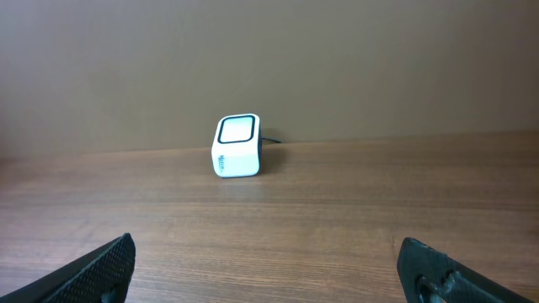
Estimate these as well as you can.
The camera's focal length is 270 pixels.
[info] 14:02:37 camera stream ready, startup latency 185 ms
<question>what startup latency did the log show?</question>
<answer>185 ms</answer>
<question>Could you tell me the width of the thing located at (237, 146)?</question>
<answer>9.4 cm</answer>
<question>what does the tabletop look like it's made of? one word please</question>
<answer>wood</answer>
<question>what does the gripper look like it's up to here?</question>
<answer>it seems to be getting ready to reach for the small white device.</answer>
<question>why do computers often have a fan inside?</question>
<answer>it moves air over the hot parts so they don't overheat.</answer>
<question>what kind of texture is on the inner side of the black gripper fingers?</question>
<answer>fine ridges</answer>
